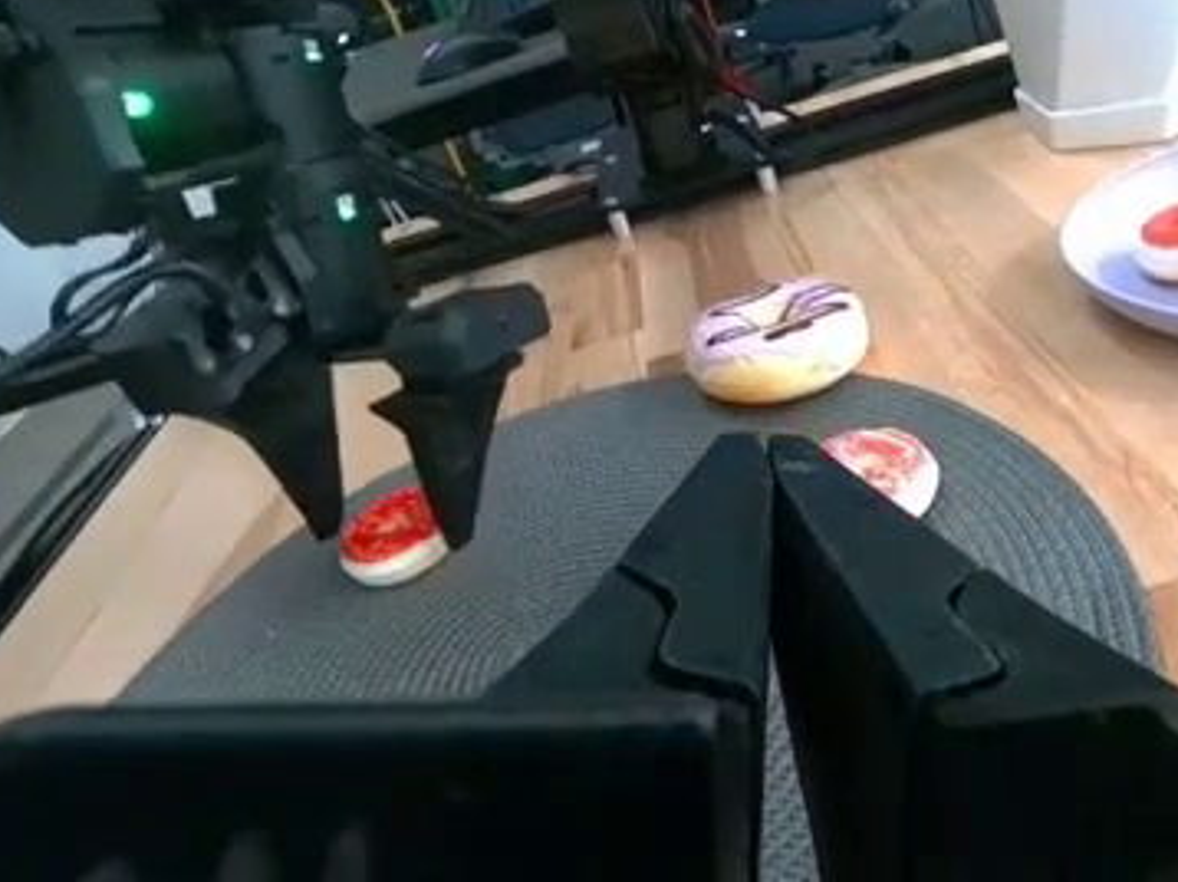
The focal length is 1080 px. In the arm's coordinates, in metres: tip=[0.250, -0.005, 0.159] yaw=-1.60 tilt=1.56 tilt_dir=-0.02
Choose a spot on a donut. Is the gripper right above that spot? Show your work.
Donut: pixel (781, 337)
Going straight down, the gripper lands: below the picture
Gap right in the picture ≈ -0.006 m
Gap up in the picture ≈ 0.333 m
Picture right, in the arm's axes = (cos(yaw), sin(yaw)) = (cos(-1.60), sin(-1.60)) = (-0.029, -1.000)
Picture up, in the arm's axes = (-sin(yaw), cos(yaw)) = (1.000, -0.029)
Move = gap right * picture right + gap up * picture up = -0.006 * (-0.029, -1.000) + 0.333 * (1.000, -0.029) = (0.333, -0.004) m
Goal = tip + move = (0.250, -0.005) + (0.333, -0.004) = (0.583, -0.009) m
Distance to move = sqrt(0.333^2 + (-0.004)^2) = 0.333 m
Lined up (within 0.02 m)? 0.333 >= 0.02, so no
